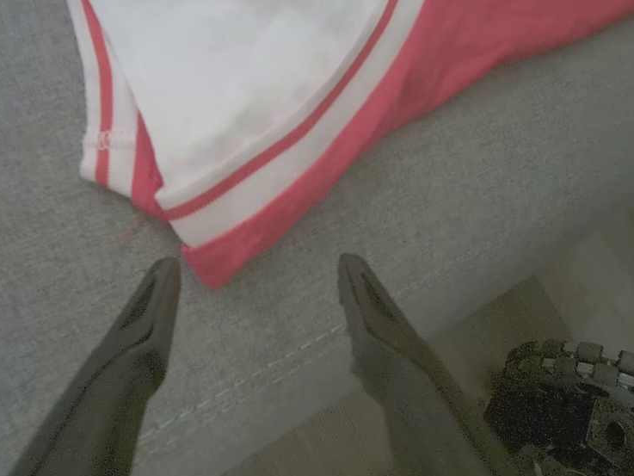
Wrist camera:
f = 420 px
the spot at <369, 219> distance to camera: 161 mm.
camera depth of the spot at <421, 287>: 176 mm.
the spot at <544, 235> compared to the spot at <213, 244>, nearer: The spot at <213, 244>.
